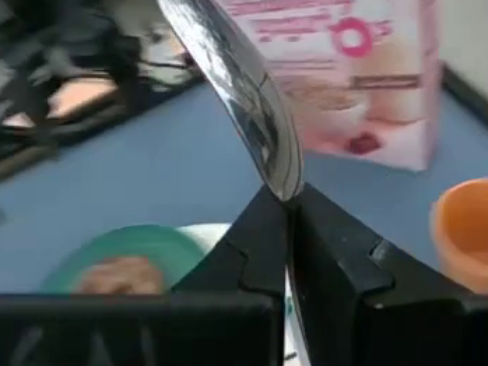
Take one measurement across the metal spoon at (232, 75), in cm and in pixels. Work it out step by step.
True span ≈ 1.2 cm
Opposite edges: (213, 87), (260, 59)
Apparent span = √((260 - 213)² + (87 - 59)²) = 55 px
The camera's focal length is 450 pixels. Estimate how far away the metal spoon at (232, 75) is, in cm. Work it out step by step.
Depth = focal length × true span / apparent span = 450 × 1.2 / 55 = 9.8 cm
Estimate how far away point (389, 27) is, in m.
0.367
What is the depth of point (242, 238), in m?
0.073
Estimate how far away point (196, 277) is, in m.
0.062
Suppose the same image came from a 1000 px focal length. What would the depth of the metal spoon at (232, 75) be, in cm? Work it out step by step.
Depth = focal length × true span / apparent span = 1000 × 1.2 / 55 = 21.8 cm
